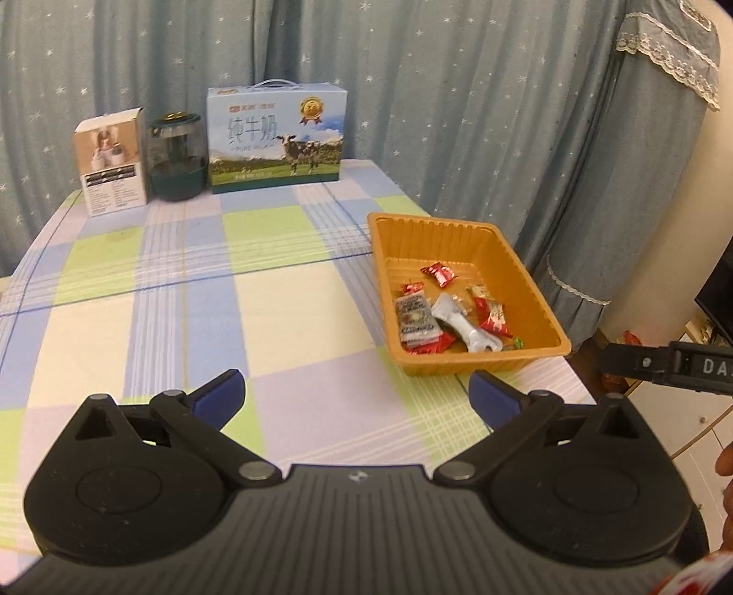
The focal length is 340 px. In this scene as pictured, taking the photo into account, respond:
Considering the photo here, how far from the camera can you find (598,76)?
858mm

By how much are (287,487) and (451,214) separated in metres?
1.327

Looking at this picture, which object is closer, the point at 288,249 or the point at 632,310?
the point at 288,249

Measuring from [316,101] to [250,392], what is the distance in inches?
21.16

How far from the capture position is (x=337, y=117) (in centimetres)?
62.3

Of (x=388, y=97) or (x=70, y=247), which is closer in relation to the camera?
(x=70, y=247)

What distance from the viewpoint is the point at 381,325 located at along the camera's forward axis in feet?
1.381

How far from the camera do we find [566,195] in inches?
48.54

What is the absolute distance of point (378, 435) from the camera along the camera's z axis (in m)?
0.307

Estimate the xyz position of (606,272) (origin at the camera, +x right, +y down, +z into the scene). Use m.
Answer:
(0.987, -0.067, 1.095)

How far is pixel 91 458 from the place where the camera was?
0.050 meters

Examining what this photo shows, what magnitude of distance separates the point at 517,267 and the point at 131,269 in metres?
0.562

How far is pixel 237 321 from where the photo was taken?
0.393m

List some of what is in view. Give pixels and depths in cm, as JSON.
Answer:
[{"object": "table", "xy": [183, 293], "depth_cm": 41.5}]

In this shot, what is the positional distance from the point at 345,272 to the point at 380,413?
22.3 centimetres

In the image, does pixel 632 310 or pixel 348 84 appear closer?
pixel 348 84

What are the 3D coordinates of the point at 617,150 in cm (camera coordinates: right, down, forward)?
(89.8, -48.0, 85.5)

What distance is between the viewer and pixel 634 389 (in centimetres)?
103.2
